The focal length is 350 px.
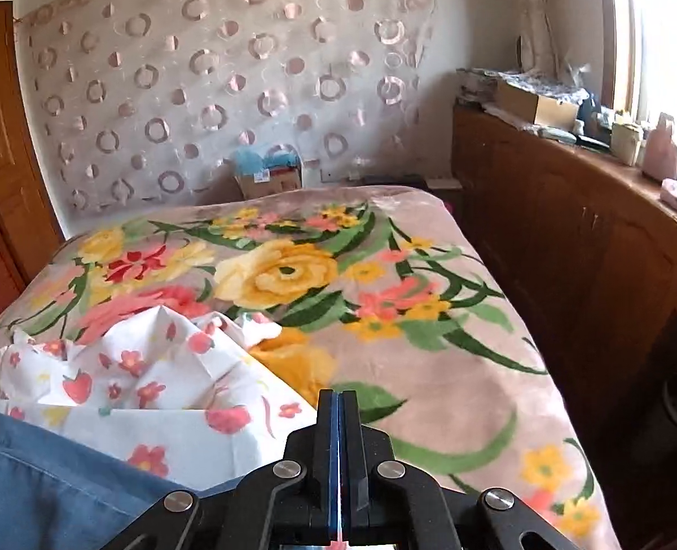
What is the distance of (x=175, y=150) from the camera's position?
5.157ft

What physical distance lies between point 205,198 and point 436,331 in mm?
1516

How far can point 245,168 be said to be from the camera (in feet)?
5.188

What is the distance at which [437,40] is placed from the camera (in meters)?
1.382

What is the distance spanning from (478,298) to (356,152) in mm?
1208

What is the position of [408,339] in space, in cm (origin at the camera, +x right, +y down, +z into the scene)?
(11.9, 10.9, 58.4)

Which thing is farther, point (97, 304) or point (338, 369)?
point (97, 304)

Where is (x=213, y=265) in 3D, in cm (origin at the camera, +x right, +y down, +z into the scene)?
(-31.2, -2.8, 84.5)

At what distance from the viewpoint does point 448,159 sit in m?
1.722

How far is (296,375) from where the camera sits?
52.8cm

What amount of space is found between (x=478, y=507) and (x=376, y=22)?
176.4 centimetres

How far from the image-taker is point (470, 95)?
56.66 inches

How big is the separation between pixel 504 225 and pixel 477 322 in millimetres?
889

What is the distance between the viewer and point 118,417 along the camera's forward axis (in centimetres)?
19.6

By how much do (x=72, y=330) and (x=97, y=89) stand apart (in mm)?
1404

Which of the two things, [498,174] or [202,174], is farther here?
[202,174]

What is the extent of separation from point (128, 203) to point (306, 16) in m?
1.328

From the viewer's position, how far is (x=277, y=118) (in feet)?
5.192

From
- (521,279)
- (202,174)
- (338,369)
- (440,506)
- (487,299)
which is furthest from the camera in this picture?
(202,174)

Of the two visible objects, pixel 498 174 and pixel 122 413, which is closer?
pixel 122 413

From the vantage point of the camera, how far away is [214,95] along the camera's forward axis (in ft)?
4.800

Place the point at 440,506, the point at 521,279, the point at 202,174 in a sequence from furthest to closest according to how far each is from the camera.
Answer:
the point at 202,174
the point at 521,279
the point at 440,506

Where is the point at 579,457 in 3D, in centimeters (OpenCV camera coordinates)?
(34.7, 24.7, 36.2)
